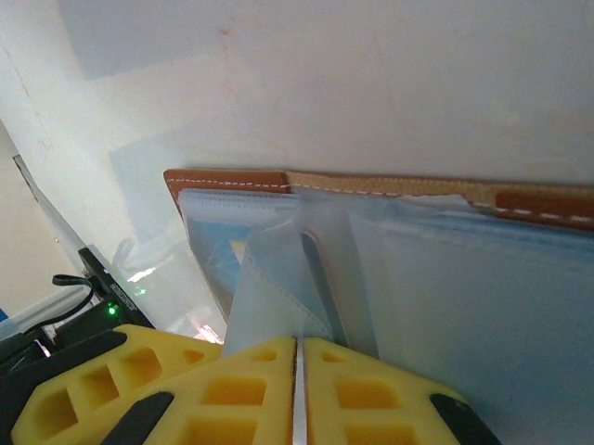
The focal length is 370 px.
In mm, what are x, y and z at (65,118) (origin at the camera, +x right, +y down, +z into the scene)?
(-132, -60, 207)

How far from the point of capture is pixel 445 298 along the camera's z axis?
2.47 inches

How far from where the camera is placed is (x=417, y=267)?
2.51 inches

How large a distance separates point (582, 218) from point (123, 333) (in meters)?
0.122

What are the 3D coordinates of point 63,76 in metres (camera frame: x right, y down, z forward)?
(-0.111, -0.070, 0.172)

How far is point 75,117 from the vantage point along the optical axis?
191 millimetres

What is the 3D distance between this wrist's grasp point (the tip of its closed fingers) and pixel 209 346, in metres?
0.038

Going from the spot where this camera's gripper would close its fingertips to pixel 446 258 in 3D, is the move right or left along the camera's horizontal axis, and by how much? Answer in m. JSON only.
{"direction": "right", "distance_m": 0.023}

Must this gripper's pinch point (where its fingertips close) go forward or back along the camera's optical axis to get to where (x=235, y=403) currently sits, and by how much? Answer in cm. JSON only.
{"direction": "back", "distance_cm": 2.2}

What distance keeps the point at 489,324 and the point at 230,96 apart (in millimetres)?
71

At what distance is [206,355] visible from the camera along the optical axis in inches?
4.52

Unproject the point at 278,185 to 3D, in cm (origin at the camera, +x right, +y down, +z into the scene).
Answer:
(-0.4, -0.8, 8.4)

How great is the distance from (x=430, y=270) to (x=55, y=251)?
70.8 centimetres

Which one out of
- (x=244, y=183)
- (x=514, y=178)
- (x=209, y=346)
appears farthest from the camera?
(x=209, y=346)

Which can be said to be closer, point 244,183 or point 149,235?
point 244,183

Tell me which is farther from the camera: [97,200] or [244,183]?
[97,200]

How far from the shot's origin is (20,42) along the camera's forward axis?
0.651 feet

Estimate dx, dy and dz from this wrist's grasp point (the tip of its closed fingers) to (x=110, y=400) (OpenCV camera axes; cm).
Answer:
(-5.4, 1.7, 0.8)

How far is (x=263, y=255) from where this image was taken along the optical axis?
3.23 inches

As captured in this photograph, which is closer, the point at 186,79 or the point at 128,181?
the point at 186,79

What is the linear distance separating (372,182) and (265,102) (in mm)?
30

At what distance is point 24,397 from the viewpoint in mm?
100

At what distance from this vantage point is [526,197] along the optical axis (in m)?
0.049

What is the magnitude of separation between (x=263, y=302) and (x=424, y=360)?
0.038 m

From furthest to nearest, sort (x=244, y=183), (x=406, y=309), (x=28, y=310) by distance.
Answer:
(x=28, y=310) → (x=244, y=183) → (x=406, y=309)

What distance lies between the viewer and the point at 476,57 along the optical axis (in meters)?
0.046

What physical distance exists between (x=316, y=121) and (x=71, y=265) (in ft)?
2.363
